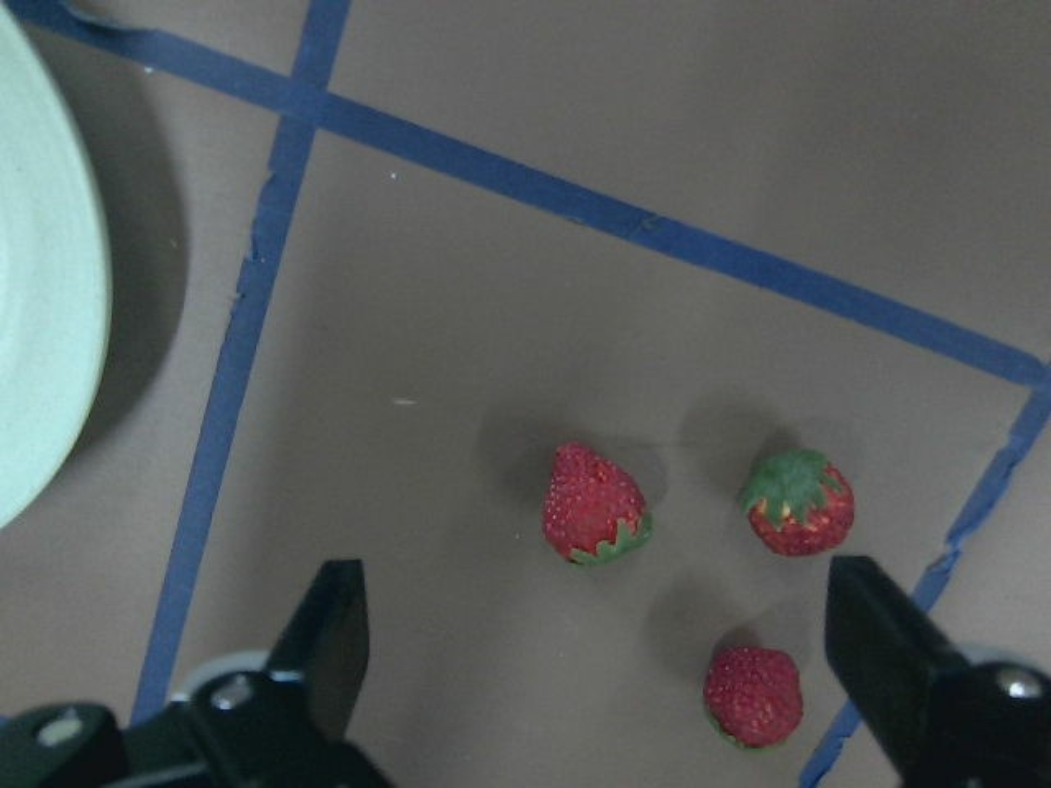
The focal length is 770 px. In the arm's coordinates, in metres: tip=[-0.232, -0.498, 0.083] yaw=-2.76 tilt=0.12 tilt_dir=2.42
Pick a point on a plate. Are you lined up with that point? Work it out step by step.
Plate: pixel (53, 222)
Going straight down, the gripper lands at: (567, 440)
Gap right in the image ≈ -0.134 m
Gap up in the image ≈ 0.070 m
Image right, in the arm's axes = (cos(yaw), sin(yaw)) = (cos(-2.76), sin(-2.76)) = (-0.928, -0.372)
Image up, in the arm's axes = (-sin(yaw), cos(yaw)) = (0.372, -0.928)
Move = gap right × image right + gap up × image up = -0.134 × (-0.928, -0.372) + 0.070 × (0.372, -0.928) = (0.150, -0.015) m
Goal = tip + move = (-0.232, -0.498) + (0.150, -0.015) = (-0.082, -0.513) m
Distance to move = √(0.150² + (-0.015)²) = 0.151 m
Lined up (within 0.02 m)? 0.151 ≥ 0.02, so no
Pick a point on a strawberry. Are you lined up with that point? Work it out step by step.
Strawberry: pixel (596, 517)
Going straight down, the gripper lands at: (567, 440)
Gap right in the image ≈ 0.006 m
Gap up in the image ≈ -0.014 m
Image right, in the arm's axes = (cos(yaw), sin(yaw)) = (cos(-2.76), sin(-2.76)) = (-0.928, -0.372)
Image up, in the arm's axes = (-sin(yaw), cos(yaw)) = (0.372, -0.928)
Move = gap right × image right + gap up × image up = 0.006 × (-0.928, -0.372) + (-0.014) × (0.372, -0.928) = (-0.011, 0.011) m
Goal = tip + move = (-0.232, -0.498) + (-0.011, 0.011) = (-0.243, -0.487) m
Distance to move = √((-0.011)² + 0.011²) = 0.016 m
Lined up (within 0.02 m)? 0.016 < 0.02, so yes
